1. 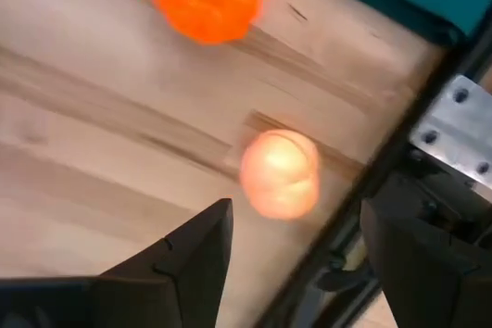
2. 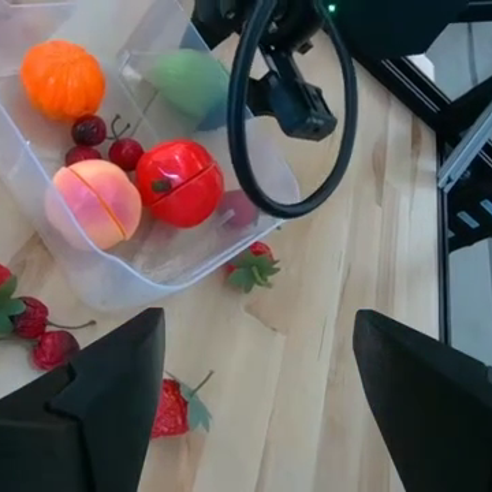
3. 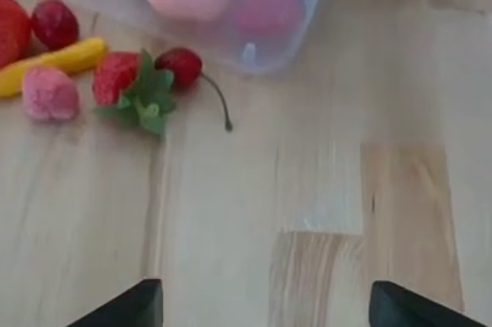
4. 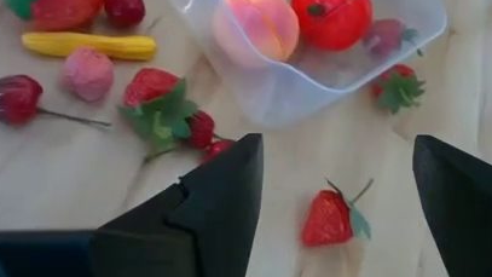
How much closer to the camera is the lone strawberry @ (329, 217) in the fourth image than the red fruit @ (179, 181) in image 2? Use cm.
5.6
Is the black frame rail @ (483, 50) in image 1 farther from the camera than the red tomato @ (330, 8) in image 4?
no
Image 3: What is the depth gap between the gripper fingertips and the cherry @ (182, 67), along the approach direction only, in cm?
13.9
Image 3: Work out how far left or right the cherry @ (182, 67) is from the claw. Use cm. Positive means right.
-3.2
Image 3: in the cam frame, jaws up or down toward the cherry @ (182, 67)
up
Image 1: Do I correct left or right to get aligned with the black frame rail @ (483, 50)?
right
